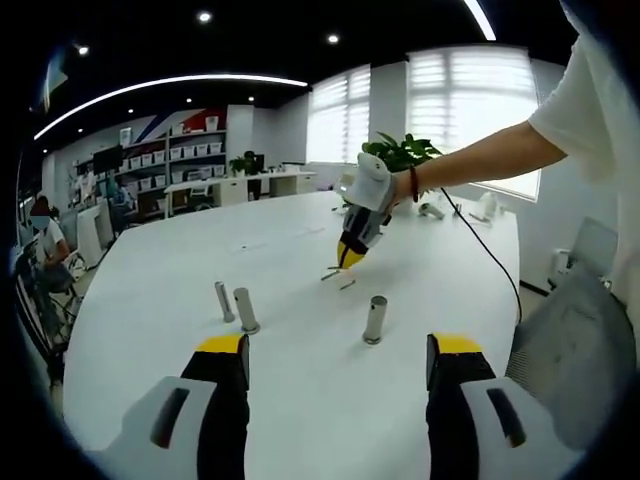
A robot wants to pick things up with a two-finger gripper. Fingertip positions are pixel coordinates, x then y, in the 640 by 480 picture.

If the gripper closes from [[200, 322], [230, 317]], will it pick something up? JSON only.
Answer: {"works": false, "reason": "misses"}

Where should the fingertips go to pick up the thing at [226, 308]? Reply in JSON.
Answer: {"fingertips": [[206, 305], [242, 297]]}

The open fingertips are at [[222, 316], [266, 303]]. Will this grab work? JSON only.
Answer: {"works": true}

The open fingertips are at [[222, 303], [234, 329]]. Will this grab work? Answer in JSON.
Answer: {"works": false, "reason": "slips"}

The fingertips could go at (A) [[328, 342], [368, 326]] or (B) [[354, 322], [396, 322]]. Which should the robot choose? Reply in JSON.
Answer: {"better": "B", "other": "finger_hits_object"}

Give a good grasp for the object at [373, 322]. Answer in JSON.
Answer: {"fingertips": [[358, 328], [390, 311]]}

